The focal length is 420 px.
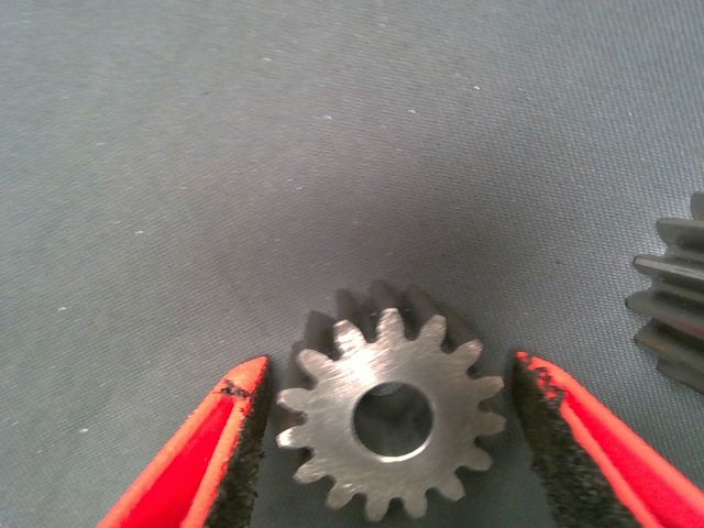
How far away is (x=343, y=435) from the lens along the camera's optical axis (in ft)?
0.258

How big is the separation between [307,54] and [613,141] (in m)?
0.072

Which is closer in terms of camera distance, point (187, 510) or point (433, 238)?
point (187, 510)

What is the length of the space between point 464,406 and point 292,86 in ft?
0.243

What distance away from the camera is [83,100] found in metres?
0.088

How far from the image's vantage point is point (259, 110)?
9.1cm

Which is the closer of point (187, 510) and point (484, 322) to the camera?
point (187, 510)

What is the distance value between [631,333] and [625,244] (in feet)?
0.075

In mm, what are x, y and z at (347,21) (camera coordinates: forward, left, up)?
(89, 2, 50)

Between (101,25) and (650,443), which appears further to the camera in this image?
(650,443)

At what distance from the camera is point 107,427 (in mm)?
101

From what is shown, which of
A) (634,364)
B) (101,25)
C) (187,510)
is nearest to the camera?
(187,510)

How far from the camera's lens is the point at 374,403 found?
95 mm

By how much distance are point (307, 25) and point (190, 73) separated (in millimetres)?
27

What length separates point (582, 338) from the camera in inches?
4.11

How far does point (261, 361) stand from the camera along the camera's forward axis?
9.1 cm

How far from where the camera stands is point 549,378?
78 mm

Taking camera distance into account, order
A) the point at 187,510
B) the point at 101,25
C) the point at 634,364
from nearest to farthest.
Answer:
1. the point at 187,510
2. the point at 101,25
3. the point at 634,364

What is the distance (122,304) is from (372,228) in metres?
0.060

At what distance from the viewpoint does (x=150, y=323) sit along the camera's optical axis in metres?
0.097

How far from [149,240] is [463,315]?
75mm

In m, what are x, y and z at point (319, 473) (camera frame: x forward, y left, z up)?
(0.080, 0.007, -0.041)

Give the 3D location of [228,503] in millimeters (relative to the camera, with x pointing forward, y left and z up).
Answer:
(66, 20, -39)
